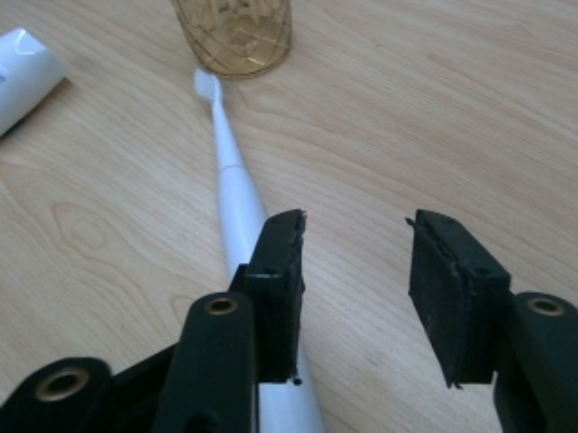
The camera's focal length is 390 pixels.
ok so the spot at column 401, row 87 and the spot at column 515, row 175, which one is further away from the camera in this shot the spot at column 401, row 87
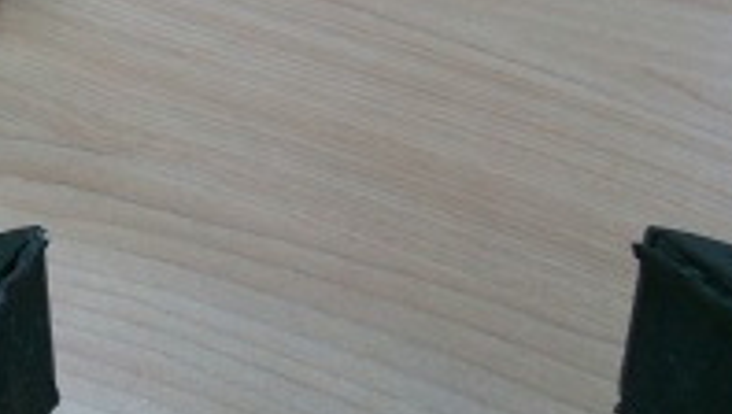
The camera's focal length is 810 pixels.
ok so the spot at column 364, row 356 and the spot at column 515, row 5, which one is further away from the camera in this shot the spot at column 515, row 5
